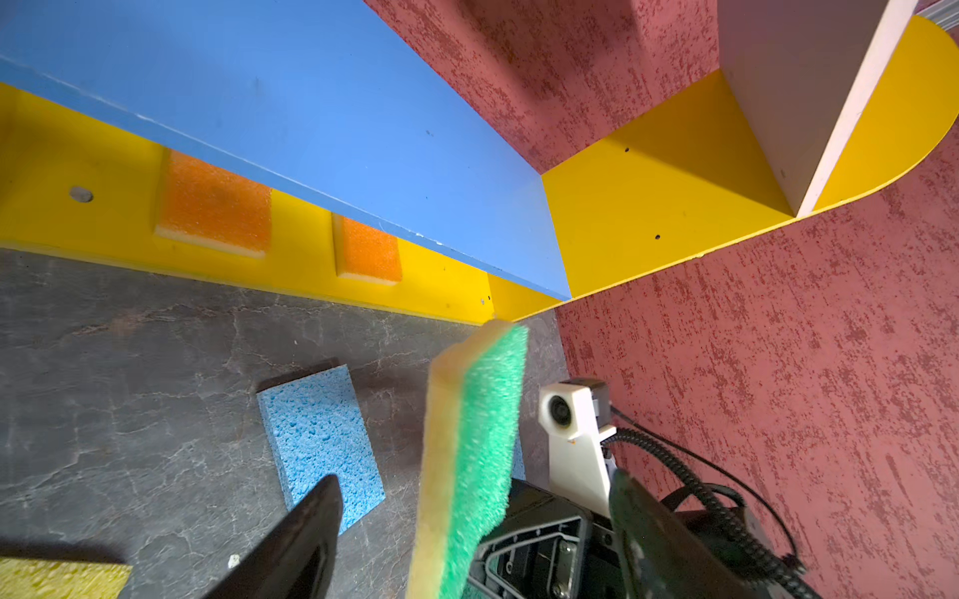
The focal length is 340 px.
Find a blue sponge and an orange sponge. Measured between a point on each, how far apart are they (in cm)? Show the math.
Blue sponge: pixel (314, 425), depth ≈ 27.7 cm
Orange sponge: pixel (215, 206), depth ≈ 24.9 cm
Offset in the image plane ≈ 17.2 cm
Depth offset = 27.7 - 24.9 = 2.8 cm
Total distance = sqrt(offset in the image plane^2 + depth offset^2) = sqrt(17.2^2 + 2.8^2) = 17.4 cm
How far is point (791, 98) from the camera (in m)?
0.26
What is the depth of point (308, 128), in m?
0.20
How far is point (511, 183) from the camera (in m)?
0.43
